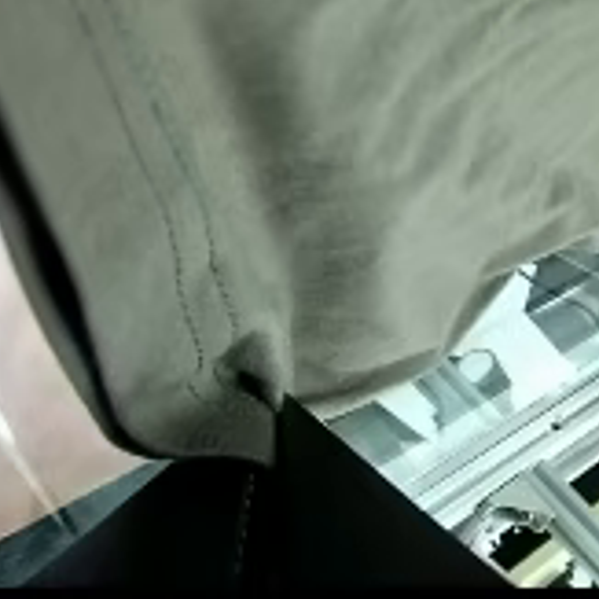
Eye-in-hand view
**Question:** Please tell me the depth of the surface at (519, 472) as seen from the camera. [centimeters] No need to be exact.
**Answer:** 50 centimeters

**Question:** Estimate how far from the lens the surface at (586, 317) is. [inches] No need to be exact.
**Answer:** 18 inches

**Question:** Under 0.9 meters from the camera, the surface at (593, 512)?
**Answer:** Yes

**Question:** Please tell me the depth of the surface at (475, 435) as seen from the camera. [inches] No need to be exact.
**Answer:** 19 inches

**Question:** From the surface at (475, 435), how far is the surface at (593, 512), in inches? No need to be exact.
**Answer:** 3 inches

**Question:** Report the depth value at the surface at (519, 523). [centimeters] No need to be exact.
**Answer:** 50 centimeters

